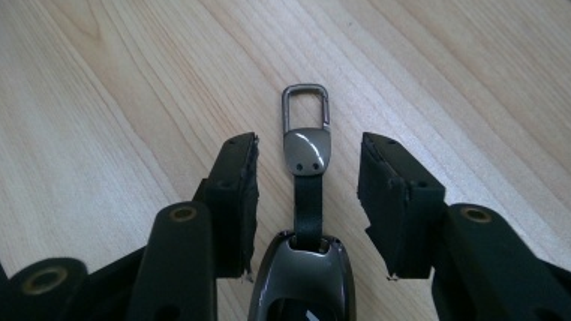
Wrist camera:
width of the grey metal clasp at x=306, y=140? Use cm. 2.0 cm.
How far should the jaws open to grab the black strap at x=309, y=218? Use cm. 1.0 cm.
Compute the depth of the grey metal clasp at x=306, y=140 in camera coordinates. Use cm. 14.0 cm.
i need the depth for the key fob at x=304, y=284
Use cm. 12.1 cm.
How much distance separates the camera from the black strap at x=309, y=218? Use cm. 13.1 cm.
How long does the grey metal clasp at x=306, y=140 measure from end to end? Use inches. 1.6 in.
